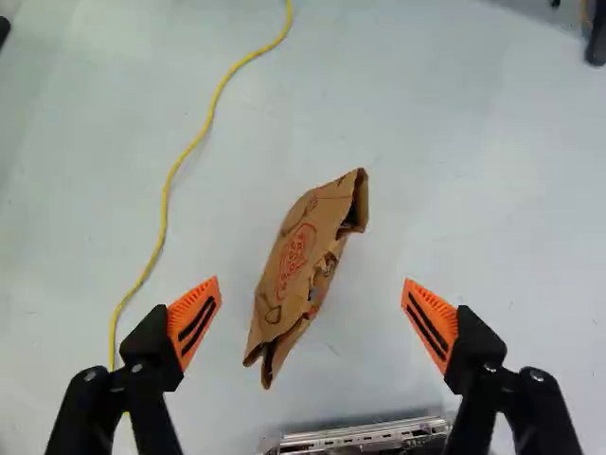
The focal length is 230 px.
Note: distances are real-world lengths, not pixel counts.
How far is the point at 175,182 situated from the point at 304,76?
1.717 ft

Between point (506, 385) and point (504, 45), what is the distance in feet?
3.38

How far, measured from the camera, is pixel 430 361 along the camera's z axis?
0.66 m

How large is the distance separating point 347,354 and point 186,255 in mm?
571

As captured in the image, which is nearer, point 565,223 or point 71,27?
point 565,223

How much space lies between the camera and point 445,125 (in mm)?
683

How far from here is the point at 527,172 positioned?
0.67 metres

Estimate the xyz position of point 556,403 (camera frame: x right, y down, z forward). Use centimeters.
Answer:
(10.0, 6.7, 8.7)

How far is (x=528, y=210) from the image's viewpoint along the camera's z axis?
0.67 m

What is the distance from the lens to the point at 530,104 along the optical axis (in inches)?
26.53

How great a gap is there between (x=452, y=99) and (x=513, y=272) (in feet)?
1.82

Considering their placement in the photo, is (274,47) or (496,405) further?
(274,47)

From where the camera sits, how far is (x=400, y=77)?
693 millimetres

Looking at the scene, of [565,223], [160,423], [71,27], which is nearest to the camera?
[160,423]

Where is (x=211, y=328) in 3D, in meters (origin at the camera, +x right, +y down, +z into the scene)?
(-0.305, 0.273, 0.681)

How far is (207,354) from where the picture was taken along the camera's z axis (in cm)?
67.8

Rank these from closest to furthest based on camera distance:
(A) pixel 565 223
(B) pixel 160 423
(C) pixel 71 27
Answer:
(B) pixel 160 423, (A) pixel 565 223, (C) pixel 71 27

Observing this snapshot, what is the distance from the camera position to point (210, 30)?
0.72 meters

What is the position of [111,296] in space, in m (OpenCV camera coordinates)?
(-0.628, 0.181, 0.693)

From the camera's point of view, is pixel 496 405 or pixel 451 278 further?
pixel 451 278

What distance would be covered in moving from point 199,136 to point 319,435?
37.07 inches

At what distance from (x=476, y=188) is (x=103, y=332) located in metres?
1.23

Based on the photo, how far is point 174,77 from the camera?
0.72 meters
